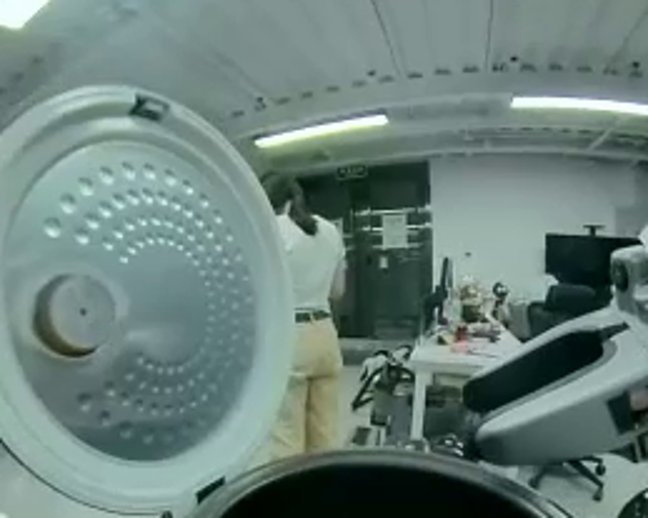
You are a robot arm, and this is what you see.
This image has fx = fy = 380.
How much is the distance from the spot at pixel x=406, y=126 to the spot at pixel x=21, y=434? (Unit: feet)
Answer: 15.0 feet
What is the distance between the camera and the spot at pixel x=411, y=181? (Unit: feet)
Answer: 17.3 feet
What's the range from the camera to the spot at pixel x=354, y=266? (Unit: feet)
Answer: 18.0 feet
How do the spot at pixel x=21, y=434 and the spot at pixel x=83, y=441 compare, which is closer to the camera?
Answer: the spot at pixel x=21, y=434
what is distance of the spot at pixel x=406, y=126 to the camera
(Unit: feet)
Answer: 14.2 feet
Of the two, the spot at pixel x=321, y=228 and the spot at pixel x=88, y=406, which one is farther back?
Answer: the spot at pixel x=321, y=228
